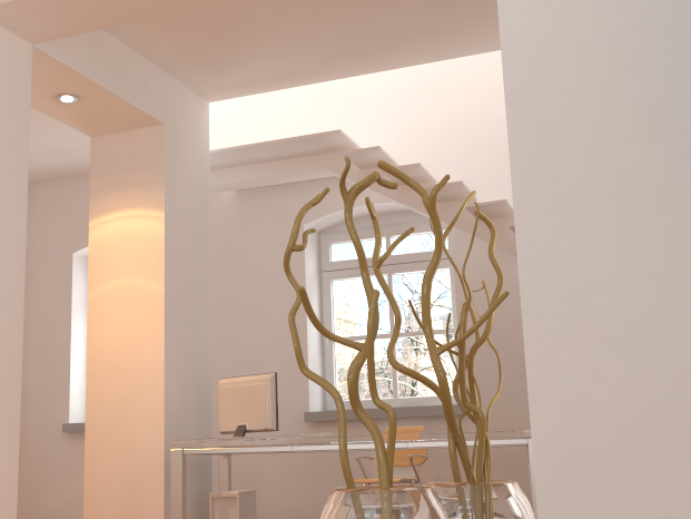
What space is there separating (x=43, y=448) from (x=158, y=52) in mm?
4260

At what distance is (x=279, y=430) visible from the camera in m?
8.37

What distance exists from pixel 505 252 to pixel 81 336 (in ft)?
14.0

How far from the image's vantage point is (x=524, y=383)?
25.5 ft

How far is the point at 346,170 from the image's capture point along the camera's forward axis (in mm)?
1618

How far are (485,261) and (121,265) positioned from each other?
9.60ft

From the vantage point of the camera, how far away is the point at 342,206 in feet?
28.0

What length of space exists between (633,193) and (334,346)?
7373 mm

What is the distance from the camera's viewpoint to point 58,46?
19.2ft

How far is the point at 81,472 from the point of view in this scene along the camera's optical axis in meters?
8.95

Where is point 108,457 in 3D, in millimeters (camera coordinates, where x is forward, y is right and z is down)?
(6698, -1622, 1352)

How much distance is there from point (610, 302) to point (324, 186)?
7.30m

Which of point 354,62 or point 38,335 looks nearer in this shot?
point 354,62

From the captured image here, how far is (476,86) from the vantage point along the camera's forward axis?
8.33 m

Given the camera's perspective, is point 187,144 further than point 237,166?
No

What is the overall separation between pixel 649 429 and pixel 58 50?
17.1ft

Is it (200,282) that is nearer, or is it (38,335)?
(200,282)

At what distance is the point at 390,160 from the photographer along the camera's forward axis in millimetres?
7619

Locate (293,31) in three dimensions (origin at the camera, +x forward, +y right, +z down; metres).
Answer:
(6.54, -0.35, -1.52)

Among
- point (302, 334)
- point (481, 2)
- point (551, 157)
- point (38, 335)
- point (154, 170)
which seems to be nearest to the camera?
point (551, 157)

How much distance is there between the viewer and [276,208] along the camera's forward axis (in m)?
8.76

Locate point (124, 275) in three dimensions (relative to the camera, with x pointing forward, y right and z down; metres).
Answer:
(6.91, -1.57, 0.11)

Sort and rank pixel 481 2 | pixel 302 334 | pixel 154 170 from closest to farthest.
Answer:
pixel 481 2 → pixel 154 170 → pixel 302 334
